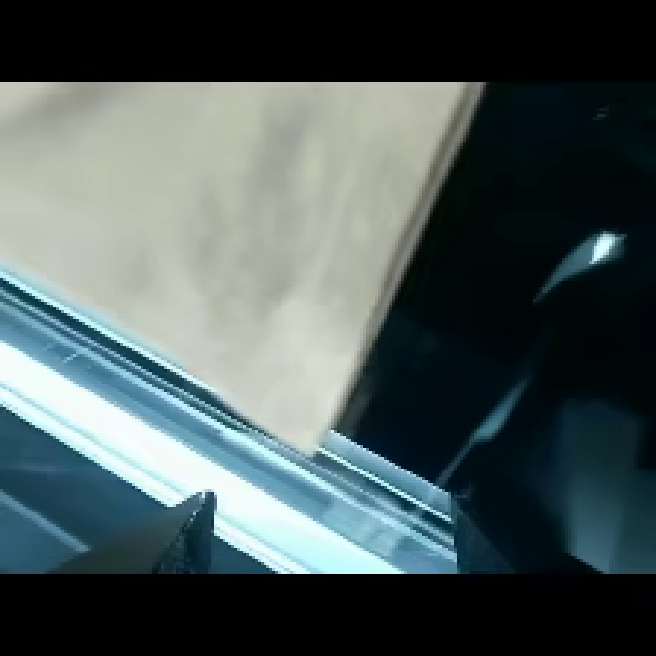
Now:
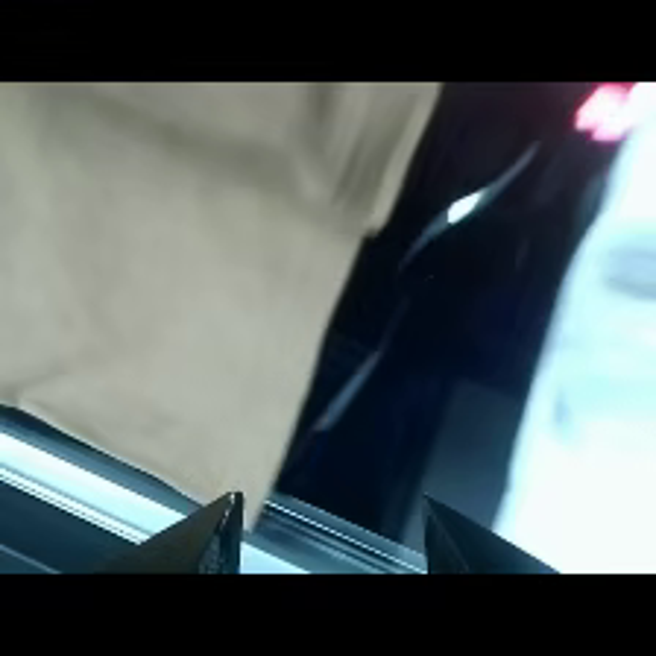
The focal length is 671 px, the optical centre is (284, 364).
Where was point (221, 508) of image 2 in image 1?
on the gripper
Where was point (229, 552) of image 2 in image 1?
on the gripper
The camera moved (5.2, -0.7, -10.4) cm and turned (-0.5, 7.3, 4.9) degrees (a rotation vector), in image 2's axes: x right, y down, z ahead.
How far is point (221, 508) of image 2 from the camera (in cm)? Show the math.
Same point in image 1: it moves with the camera, so can't triangulate
Depth ~ 18.0 cm
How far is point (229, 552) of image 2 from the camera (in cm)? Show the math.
Same point in image 1: it moves with the camera, so can't triangulate
Depth ~ 18.2 cm
